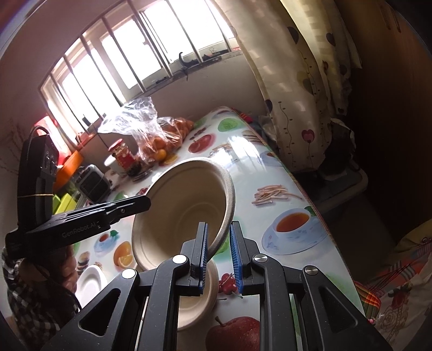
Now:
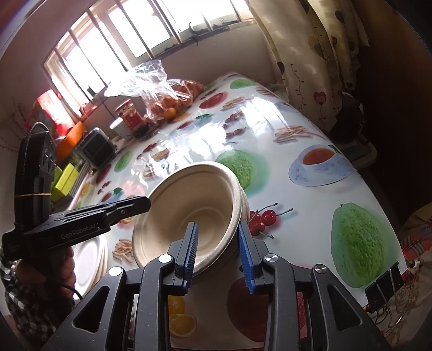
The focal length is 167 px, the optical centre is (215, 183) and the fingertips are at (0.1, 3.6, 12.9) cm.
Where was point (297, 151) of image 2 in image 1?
[273, 217]
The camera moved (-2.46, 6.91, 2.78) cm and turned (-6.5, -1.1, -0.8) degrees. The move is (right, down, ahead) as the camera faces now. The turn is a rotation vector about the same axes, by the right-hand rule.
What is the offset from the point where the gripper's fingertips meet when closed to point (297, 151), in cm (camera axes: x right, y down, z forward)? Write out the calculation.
In image 1: (273, 217)
Lens distortion: too large to triangulate
Depth by eye ≈ 21.0 cm
Right of the camera ≈ 11.5 cm
Down from the camera ≈ -4.5 cm
Offset = (right, down, depth) - fingertips = (11.5, -4.5, 21.0) - (0.1, 3.6, 12.9) = (11.4, -8.1, 8.1) cm
Is that point where the fingertips would close? no
